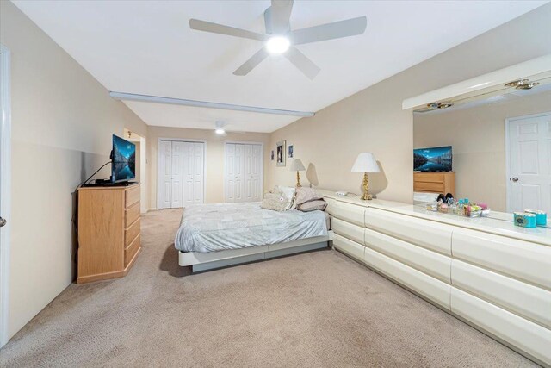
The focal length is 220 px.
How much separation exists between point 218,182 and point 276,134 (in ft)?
7.37

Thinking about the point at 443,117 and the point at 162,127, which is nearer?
the point at 443,117

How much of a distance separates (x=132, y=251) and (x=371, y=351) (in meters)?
2.67

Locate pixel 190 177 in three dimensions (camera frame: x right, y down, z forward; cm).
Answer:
(-242, -20, 621)

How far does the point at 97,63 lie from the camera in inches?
93.0

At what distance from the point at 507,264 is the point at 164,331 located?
7.72 feet

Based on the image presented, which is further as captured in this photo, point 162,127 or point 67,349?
point 162,127

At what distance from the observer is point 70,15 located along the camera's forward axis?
165cm

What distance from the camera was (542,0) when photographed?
150cm

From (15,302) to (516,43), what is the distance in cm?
419

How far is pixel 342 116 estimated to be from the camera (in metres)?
3.62

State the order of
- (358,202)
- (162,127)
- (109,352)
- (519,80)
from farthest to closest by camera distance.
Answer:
(162,127)
(358,202)
(519,80)
(109,352)

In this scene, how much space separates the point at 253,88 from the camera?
10.2 feet

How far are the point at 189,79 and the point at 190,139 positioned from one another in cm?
352

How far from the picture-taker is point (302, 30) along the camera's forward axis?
153 cm

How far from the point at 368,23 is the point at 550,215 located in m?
1.94

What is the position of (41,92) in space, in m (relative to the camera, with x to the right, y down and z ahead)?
(-1.91, -0.75, 1.78)

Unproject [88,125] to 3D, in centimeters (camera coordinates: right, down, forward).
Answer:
(-219, -68, 254)

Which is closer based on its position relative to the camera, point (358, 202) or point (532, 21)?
point (532, 21)

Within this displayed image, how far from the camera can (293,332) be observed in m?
1.55

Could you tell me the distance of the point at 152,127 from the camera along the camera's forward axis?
19.0 ft

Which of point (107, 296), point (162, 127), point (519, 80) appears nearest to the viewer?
point (519, 80)

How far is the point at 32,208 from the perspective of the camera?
66.3 inches
